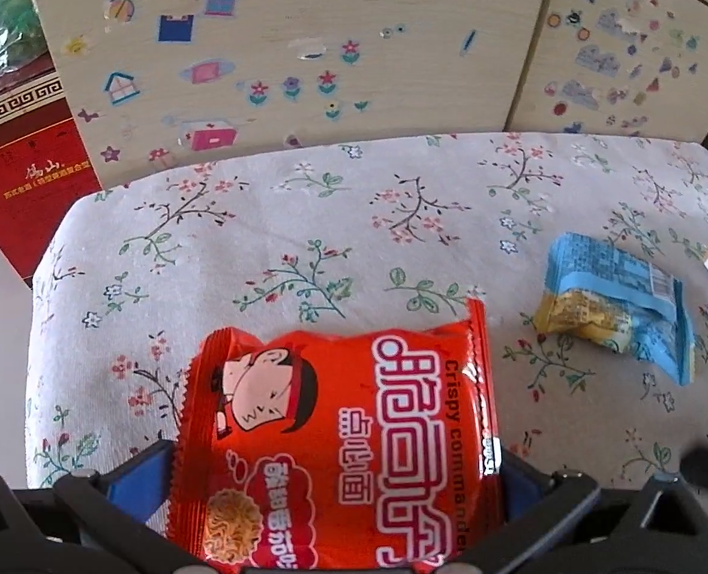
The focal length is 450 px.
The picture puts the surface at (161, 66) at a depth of 19.0cm.
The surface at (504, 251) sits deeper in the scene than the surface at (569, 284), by 4.8cm.
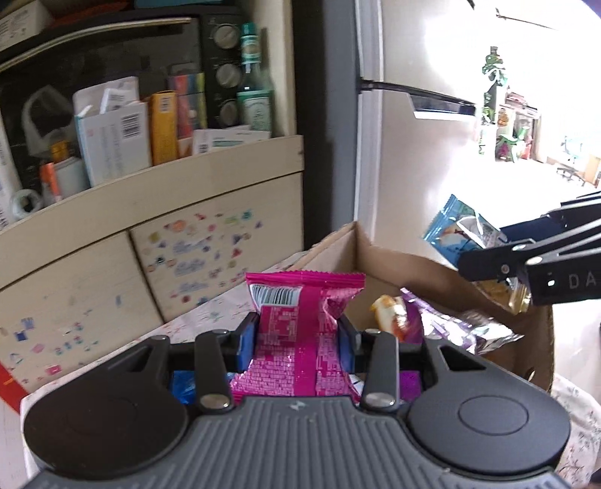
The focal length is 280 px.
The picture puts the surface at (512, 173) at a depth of 239.4cm.
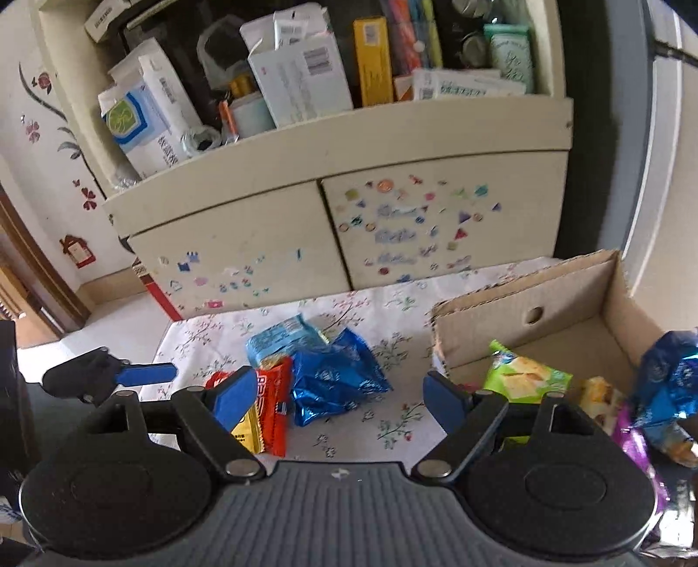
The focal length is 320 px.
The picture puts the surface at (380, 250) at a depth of 35.5cm.
